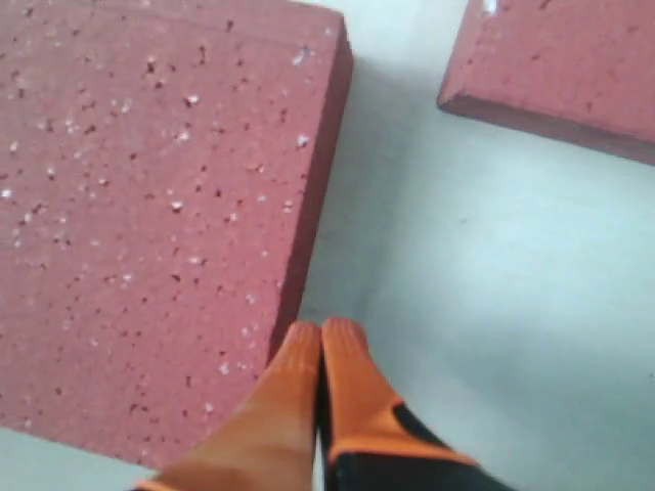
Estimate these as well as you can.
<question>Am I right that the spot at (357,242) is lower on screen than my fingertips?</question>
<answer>no</answer>
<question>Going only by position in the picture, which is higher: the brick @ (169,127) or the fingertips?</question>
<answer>the brick @ (169,127)</answer>
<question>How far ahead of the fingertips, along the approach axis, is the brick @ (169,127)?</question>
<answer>roughly 1.8 centimetres</answer>
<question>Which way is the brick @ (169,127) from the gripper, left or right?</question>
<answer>left</answer>
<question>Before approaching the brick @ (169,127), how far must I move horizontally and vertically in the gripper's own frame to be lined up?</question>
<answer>3.6 centimetres to the left, 5.2 centimetres up</answer>
